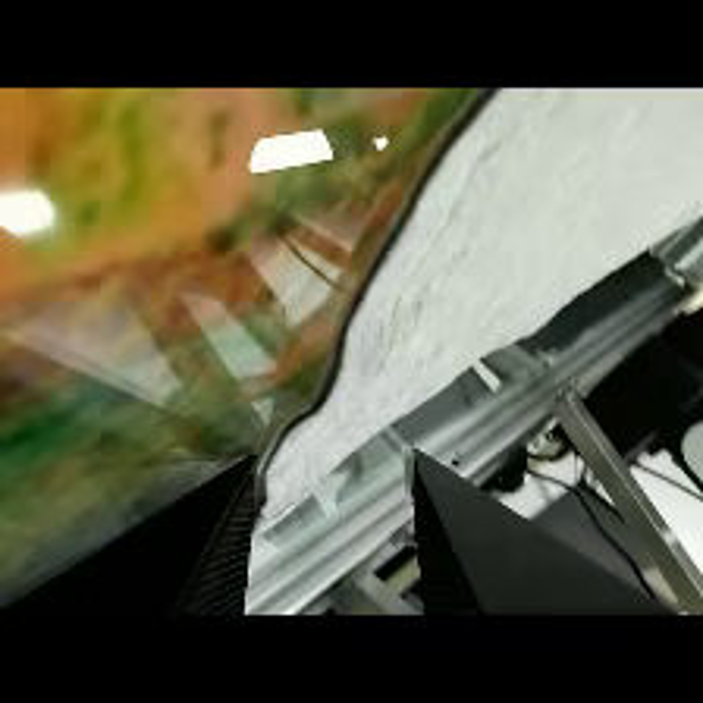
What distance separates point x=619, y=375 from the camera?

roughly 27.6 in

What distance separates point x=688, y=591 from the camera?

roughly 19.5 in

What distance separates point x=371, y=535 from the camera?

roughly 17.7 in

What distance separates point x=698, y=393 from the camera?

roughly 26.6 in

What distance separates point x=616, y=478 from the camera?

roughly 21.2 in

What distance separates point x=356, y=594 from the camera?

roughly 20.0 in

